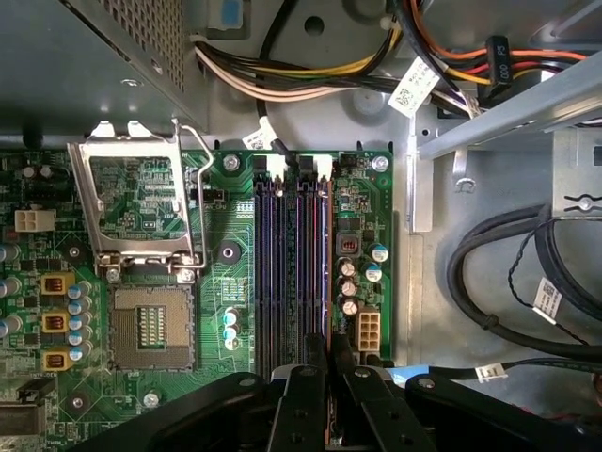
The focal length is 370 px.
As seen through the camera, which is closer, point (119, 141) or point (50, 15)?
point (50, 15)

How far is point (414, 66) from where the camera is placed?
0.494 feet

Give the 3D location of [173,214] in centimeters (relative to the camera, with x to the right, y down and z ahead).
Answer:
(-6.2, -0.8, 18.0)

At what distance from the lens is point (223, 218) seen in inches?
7.12

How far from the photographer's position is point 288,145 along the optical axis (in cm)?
18.9

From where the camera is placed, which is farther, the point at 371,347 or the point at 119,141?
the point at 371,347

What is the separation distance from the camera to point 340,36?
0.188 meters

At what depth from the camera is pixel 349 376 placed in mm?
117

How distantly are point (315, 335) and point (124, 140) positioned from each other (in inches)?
4.60

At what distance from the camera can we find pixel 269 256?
0.178 meters

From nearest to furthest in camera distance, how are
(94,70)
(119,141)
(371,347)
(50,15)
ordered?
(50,15) → (94,70) → (119,141) → (371,347)

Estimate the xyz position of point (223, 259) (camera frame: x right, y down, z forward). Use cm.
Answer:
(-3.8, 1.4, 18.2)

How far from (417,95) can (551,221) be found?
8.6cm

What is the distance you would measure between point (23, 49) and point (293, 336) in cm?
14.1

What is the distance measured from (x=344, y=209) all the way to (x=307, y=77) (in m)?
0.066

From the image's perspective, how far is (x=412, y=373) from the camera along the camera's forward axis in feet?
0.565

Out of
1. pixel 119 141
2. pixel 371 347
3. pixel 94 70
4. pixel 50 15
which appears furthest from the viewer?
pixel 371 347

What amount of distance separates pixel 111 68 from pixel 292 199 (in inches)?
3.58

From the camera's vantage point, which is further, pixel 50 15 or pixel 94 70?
pixel 94 70

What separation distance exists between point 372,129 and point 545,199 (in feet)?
0.331

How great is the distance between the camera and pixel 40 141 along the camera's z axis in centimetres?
18.4

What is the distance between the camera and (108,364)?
183 mm

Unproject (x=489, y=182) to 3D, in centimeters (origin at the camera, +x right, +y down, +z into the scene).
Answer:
(10.0, -2.6, 19.7)
